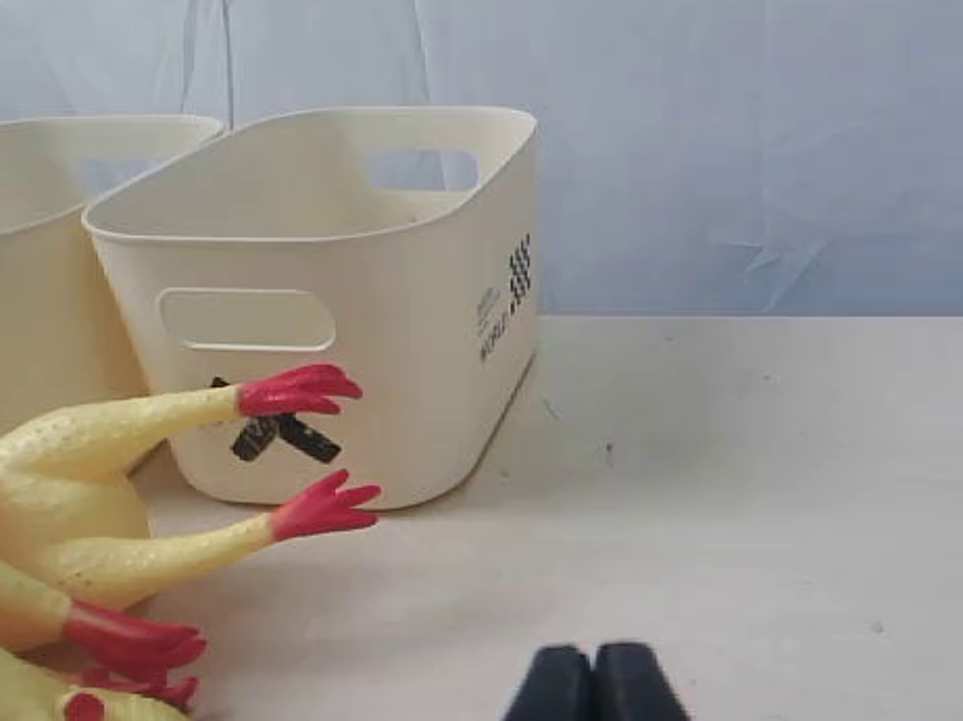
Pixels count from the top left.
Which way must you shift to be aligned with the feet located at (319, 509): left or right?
Left.
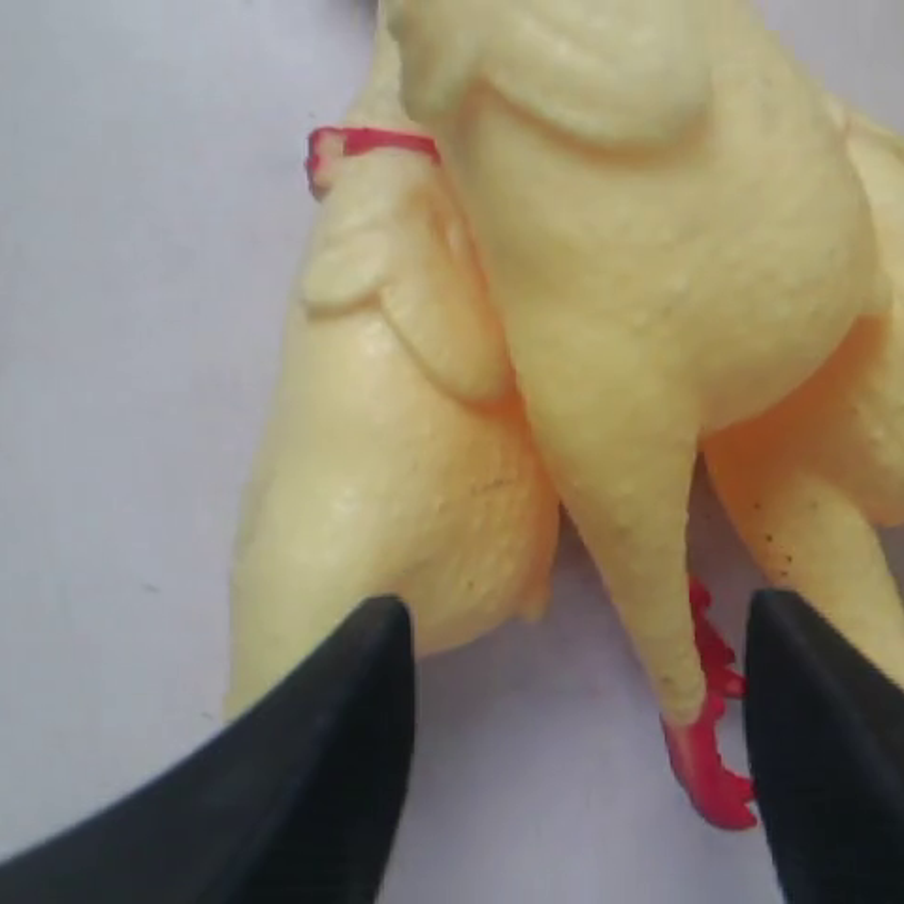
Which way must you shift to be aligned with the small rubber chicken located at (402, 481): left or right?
Left.
